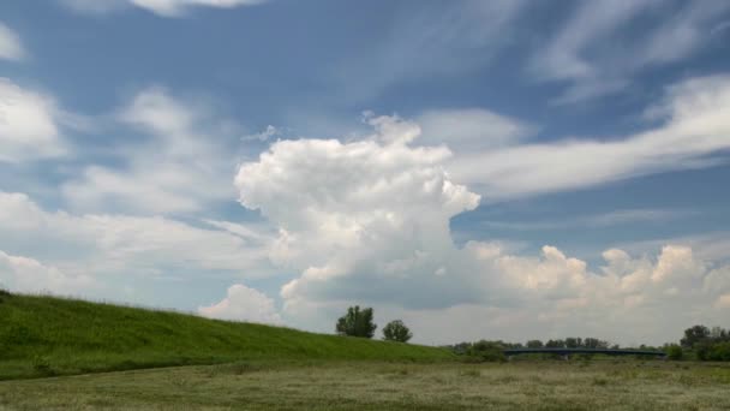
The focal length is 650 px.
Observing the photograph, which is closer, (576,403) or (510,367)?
(576,403)

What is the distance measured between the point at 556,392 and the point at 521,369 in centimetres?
1620

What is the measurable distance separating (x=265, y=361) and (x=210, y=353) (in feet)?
40.0

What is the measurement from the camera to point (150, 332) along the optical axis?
6488 cm

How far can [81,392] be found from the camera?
83.0 feet

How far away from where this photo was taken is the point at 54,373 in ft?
134

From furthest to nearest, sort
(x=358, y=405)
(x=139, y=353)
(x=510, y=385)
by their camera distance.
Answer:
1. (x=139, y=353)
2. (x=510, y=385)
3. (x=358, y=405)

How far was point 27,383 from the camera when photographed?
32.3 meters

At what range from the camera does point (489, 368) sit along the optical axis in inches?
1681

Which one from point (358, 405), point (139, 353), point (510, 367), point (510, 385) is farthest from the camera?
point (139, 353)

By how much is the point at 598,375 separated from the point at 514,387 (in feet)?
28.0

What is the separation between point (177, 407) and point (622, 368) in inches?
1260

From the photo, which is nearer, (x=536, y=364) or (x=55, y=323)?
(x=536, y=364)

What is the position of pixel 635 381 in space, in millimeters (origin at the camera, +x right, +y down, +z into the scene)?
(12946, 8410, 31109)

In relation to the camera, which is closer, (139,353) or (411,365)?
(411,365)

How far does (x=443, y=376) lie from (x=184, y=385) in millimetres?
13119

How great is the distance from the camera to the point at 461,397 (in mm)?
24156

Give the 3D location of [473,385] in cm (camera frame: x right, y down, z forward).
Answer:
(491, 811, 2939)

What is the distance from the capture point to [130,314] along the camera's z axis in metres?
68.3

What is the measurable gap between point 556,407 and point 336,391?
947 cm

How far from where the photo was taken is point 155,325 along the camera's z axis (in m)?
67.7

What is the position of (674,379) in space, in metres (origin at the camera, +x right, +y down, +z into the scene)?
(15.35, 8.62, 32.31)

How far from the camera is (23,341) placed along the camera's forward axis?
51031 mm
